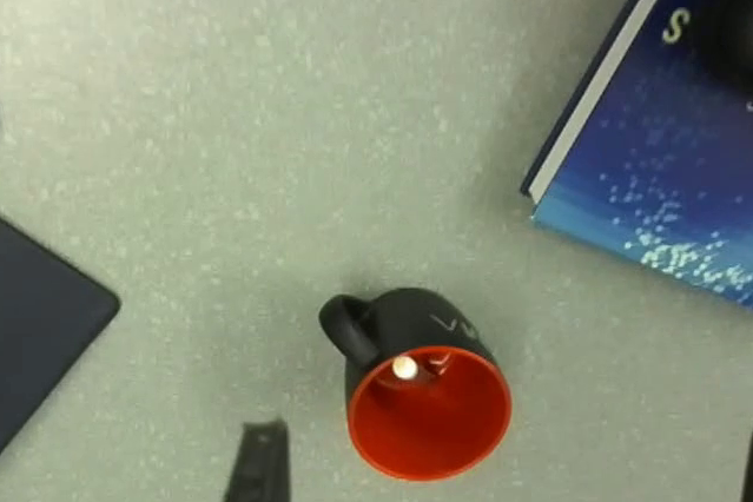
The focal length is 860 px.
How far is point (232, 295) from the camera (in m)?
0.509
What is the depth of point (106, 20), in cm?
42.7
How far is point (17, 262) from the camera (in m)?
0.481
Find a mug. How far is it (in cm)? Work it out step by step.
Location: (440, 385)
Edge pixels: (397, 289), (446, 478)
Size in pixels = √((446 - 397)² + (478 - 289)²) = 195 px
Actual size ≈ 11.1 cm
Depth = focal length × actual size / size in pixels = 860 × 11.1 / 195 = 49.0 cm
